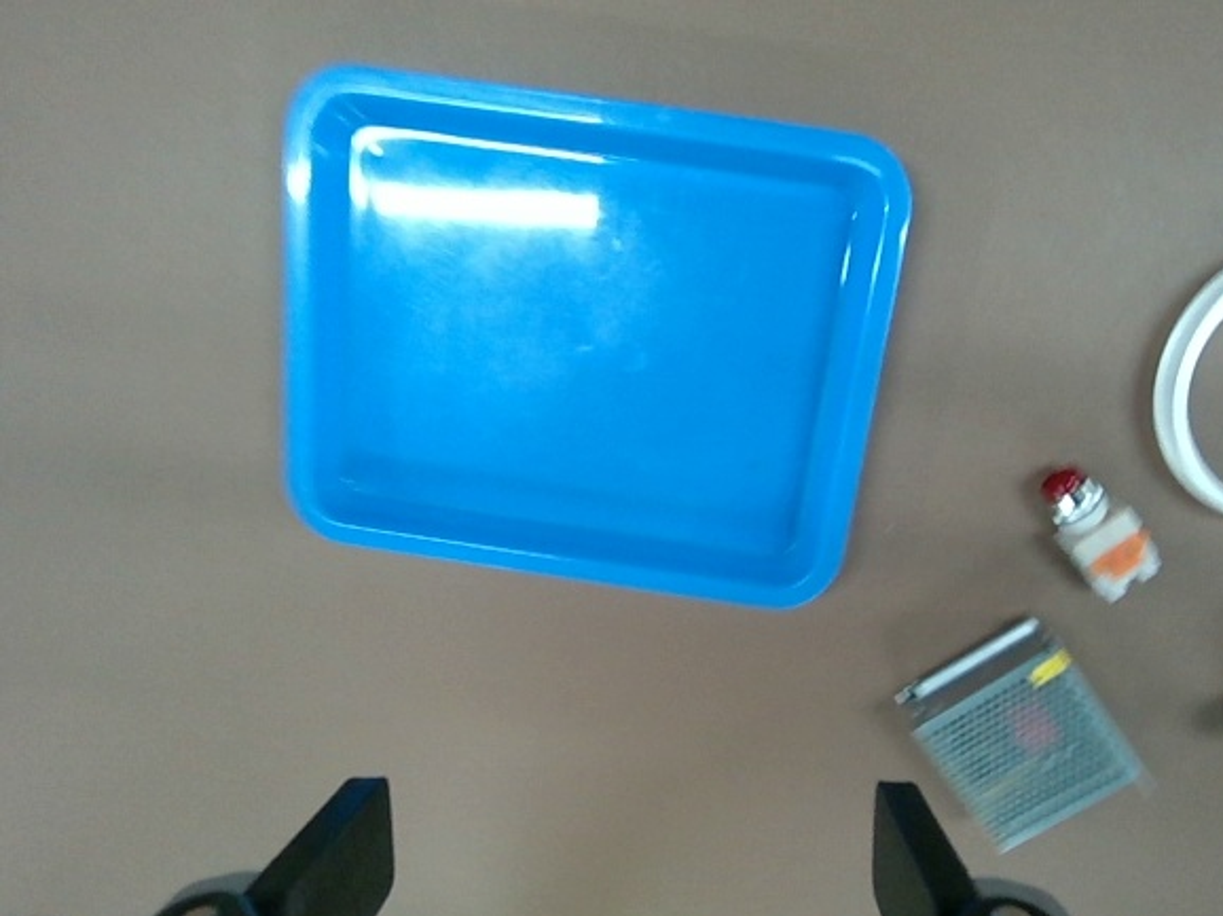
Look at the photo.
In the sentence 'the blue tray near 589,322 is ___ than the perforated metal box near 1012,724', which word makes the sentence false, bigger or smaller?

Smaller.

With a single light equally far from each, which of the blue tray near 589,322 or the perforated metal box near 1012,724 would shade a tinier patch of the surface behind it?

The perforated metal box.

